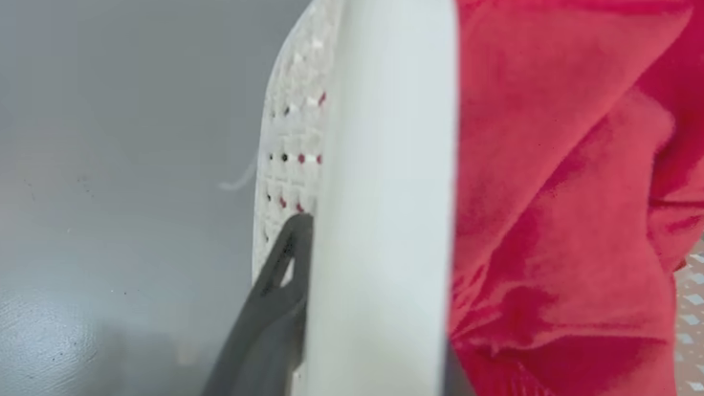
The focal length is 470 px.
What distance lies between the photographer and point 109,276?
37.4 centimetres

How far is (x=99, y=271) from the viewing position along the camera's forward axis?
1.212 ft

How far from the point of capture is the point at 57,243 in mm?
352

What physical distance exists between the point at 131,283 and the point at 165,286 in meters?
0.028

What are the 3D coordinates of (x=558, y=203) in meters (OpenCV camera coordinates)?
(0.068, 0.002, 0.159)

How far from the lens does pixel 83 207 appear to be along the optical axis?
1.167 ft

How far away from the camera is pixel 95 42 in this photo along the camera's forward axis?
33.7 centimetres

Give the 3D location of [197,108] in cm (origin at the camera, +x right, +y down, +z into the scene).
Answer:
(-12.6, -7.4, 37.6)

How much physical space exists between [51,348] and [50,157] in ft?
0.515

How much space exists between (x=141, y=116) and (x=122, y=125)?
0.016 meters

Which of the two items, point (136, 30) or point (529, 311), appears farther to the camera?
point (136, 30)

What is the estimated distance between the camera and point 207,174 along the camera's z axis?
39.4 cm

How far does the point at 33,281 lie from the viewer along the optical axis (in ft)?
1.146

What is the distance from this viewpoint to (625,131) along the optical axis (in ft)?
0.522

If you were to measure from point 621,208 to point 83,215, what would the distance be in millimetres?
360

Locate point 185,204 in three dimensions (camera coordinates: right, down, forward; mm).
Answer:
(-142, 5, 390)

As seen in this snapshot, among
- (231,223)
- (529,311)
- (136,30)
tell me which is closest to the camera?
(529,311)

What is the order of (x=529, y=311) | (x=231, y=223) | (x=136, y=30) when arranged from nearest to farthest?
(x=529, y=311)
(x=136, y=30)
(x=231, y=223)

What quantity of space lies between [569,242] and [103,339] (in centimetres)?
37.2

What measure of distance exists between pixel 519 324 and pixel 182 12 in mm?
325

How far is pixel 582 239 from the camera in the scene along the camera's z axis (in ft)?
0.533

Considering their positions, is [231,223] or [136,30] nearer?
[136,30]
